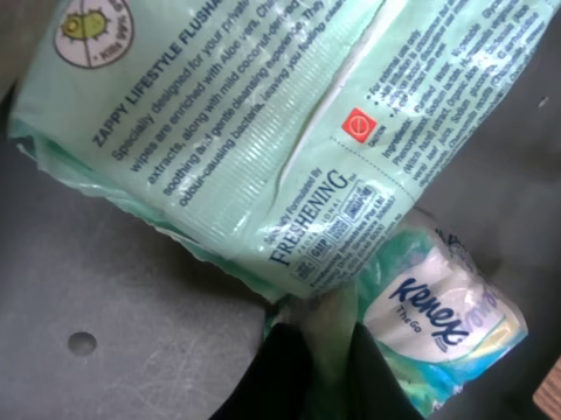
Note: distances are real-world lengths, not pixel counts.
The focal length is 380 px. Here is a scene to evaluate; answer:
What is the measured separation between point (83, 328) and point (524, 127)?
0.124 m

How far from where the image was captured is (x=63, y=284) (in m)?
0.094

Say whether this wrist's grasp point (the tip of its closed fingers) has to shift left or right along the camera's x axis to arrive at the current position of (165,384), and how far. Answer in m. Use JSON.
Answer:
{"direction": "left", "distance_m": 0.039}

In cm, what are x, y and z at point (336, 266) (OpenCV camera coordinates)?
(1.1, 1.1, 7.4)

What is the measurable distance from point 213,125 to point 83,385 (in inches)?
3.14

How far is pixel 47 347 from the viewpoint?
9.8 centimetres

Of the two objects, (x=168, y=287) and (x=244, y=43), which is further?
(x=168, y=287)

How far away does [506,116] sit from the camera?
0.308ft

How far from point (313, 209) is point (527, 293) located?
8.2 cm

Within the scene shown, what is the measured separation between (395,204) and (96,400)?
93mm

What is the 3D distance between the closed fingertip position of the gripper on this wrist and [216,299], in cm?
2.8

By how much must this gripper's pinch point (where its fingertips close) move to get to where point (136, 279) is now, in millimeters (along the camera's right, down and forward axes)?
(-43, -17, 1)

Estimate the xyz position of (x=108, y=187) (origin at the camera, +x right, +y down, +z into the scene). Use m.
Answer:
(-0.029, -0.004, 0.067)

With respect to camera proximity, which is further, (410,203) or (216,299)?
(216,299)

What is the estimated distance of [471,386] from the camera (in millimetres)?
113

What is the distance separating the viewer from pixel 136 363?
10.2cm

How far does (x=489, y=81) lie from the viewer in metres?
0.071

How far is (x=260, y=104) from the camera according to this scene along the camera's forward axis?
0.067 m

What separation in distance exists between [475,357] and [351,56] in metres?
0.072

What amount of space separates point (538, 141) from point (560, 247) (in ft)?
0.110

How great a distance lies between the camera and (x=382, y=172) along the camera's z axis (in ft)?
0.229

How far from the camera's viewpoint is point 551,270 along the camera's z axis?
4.14 inches

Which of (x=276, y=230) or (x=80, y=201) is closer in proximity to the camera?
(x=276, y=230)

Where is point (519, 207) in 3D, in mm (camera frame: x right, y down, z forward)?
(67, -1, 100)
